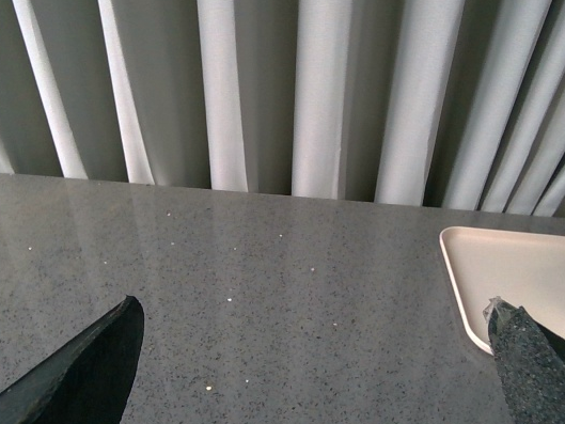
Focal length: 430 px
| pixel (87, 272) distance from viewpoint | 489mm |
| pixel (426, 261) depth value | 530mm |
| dist pixel (536, 176) to pixel (311, 11) | 383mm |
| depth of pixel (127, 109) | 606mm |
